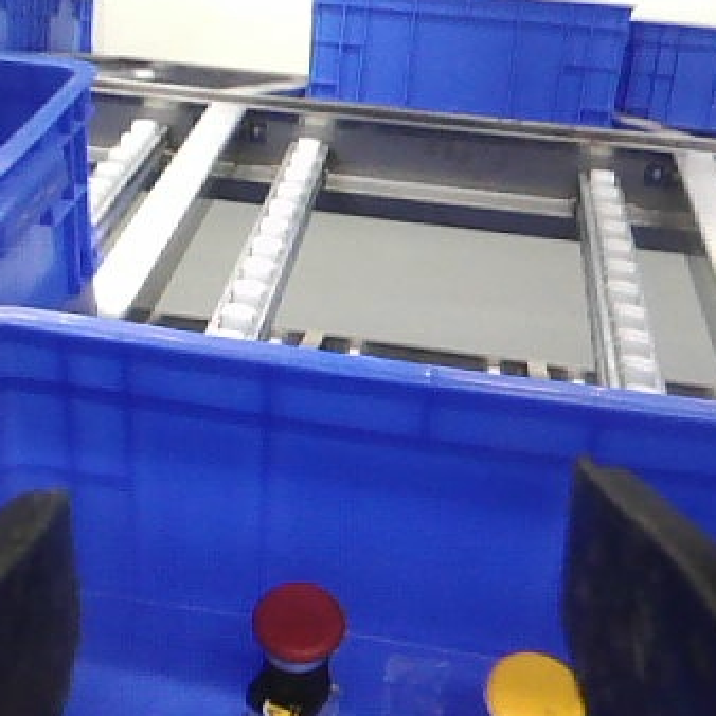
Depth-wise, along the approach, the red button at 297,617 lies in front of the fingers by 25.3 centimeters.
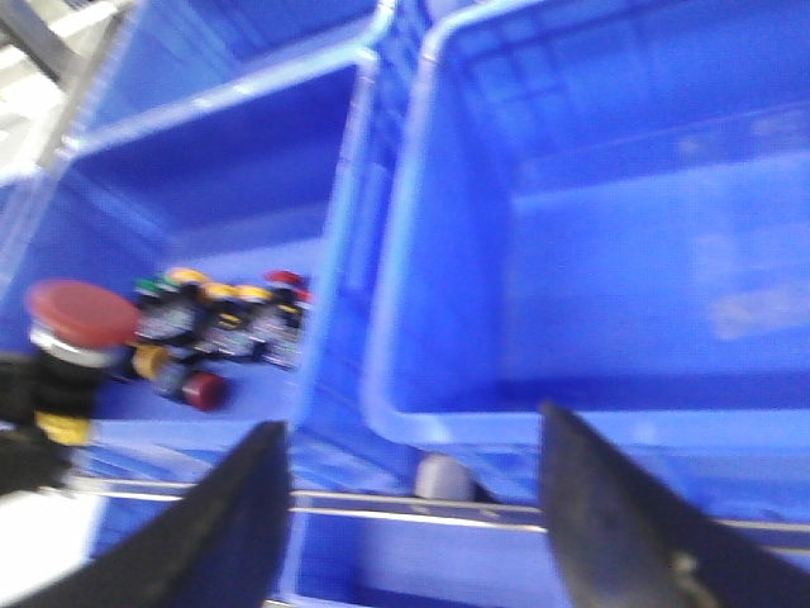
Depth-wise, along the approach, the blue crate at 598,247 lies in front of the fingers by 37.2 centimeters.
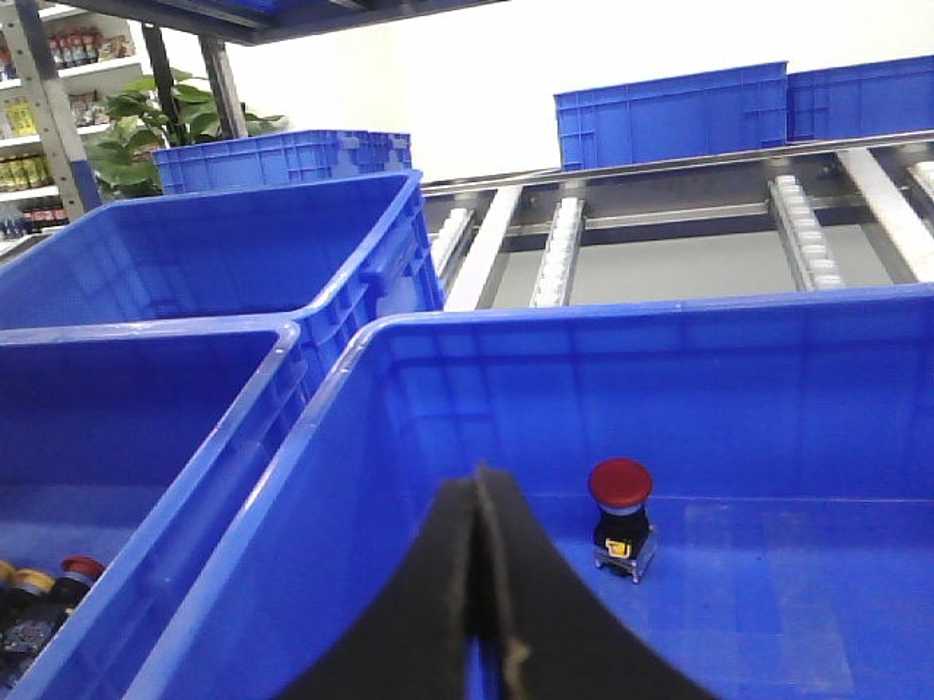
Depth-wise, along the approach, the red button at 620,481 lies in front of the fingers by 27.9 centimeters.
